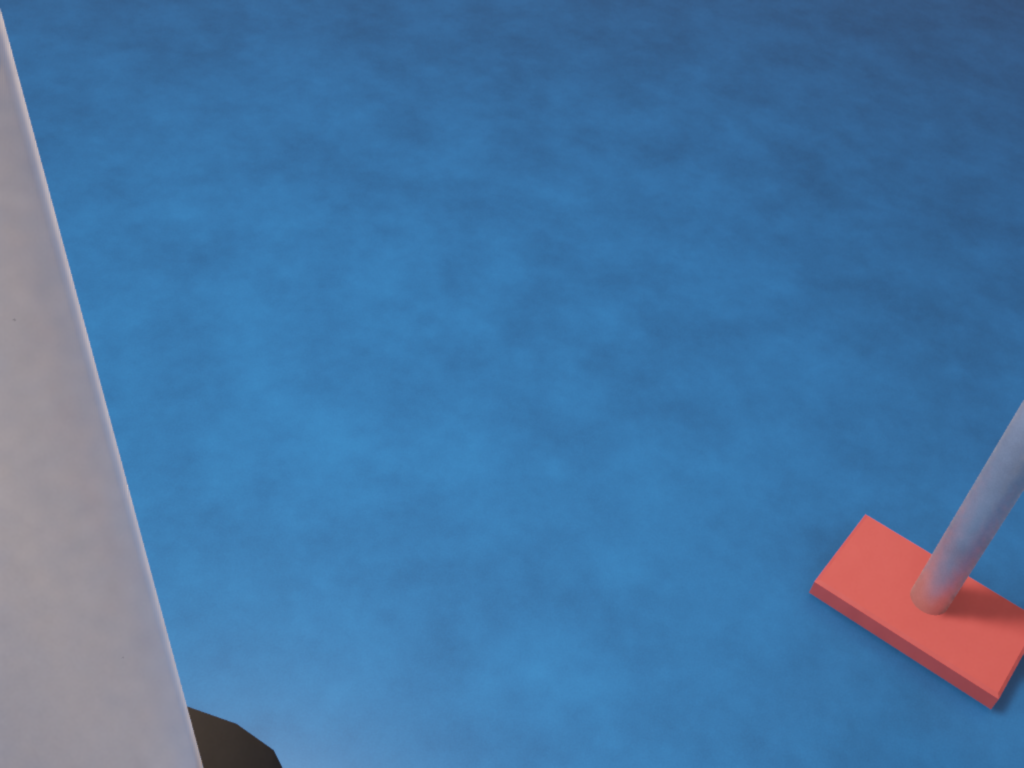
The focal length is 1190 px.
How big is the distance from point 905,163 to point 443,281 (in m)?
0.471

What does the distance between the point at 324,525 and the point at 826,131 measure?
0.651 meters

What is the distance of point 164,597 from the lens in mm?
669

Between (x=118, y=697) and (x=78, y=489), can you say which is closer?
(x=78, y=489)

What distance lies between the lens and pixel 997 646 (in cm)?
69.3

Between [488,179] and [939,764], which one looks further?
[488,179]

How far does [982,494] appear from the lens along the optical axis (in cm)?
63.6

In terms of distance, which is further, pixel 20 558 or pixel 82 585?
pixel 82 585

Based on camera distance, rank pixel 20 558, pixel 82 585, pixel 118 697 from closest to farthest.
1. pixel 20 558
2. pixel 82 585
3. pixel 118 697

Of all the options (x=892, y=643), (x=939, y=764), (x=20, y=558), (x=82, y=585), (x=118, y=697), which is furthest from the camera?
(x=892, y=643)

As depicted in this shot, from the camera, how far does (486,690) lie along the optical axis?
2.134 ft

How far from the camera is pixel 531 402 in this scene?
81.3cm

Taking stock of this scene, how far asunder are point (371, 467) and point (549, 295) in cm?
21.9

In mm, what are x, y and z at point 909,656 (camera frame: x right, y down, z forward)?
(232, 159, 696)

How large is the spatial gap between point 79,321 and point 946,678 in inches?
22.81

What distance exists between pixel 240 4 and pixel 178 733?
3.089ft

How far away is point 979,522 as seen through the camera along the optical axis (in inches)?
25.43

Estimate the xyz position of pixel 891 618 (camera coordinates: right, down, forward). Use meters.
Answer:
(0.222, 0.137, 0.699)

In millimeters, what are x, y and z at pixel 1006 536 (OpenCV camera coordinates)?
(322, 99, 776)

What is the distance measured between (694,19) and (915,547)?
697 mm

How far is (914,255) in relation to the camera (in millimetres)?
987

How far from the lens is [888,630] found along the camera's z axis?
0.696 m

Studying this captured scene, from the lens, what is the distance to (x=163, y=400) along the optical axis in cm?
77.4
